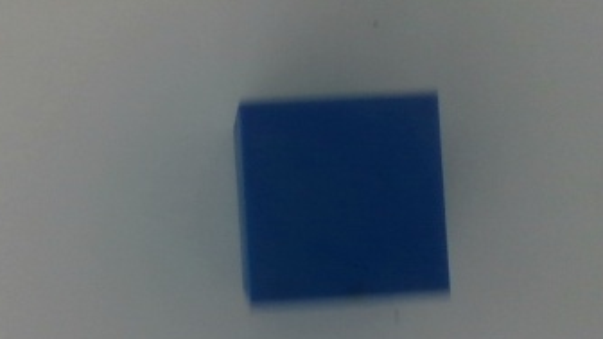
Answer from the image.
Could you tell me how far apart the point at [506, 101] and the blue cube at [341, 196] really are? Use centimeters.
8.6 centimeters
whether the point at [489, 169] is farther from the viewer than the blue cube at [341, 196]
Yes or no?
Yes
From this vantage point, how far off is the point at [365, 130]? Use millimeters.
205 millimeters
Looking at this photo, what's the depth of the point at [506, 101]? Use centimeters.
26.2 centimeters
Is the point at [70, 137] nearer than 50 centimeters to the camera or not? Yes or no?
Yes
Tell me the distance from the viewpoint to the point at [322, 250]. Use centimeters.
20.0 centimeters
